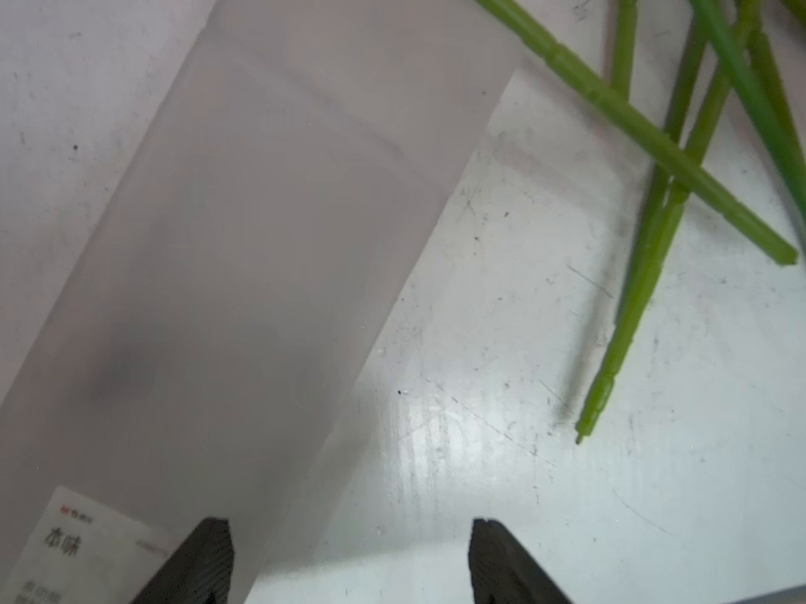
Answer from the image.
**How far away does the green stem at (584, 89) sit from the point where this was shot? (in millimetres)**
114

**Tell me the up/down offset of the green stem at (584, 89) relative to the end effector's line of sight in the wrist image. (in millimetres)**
up 88

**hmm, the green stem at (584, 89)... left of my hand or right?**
right

